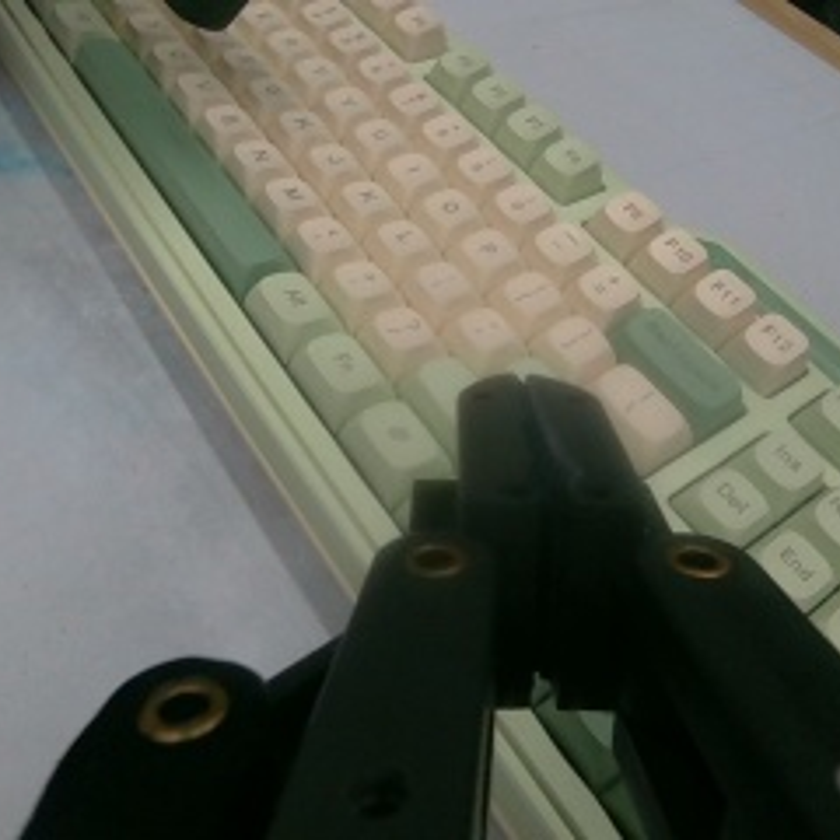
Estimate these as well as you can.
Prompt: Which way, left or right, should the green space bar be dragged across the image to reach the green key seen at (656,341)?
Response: Right

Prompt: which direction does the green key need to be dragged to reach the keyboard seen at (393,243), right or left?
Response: Left

